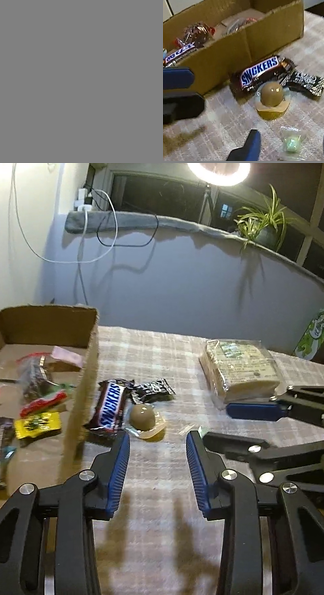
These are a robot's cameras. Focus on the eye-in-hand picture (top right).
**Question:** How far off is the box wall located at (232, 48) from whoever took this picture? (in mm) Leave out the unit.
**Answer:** 202

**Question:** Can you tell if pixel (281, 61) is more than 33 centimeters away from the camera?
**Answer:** no

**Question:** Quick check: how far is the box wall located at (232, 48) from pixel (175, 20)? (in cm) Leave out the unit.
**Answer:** 17.5

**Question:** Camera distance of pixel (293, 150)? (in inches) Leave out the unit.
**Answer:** 5.8

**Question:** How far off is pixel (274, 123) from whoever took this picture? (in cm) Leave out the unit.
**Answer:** 17.3

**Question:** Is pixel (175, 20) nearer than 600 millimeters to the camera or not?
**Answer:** yes

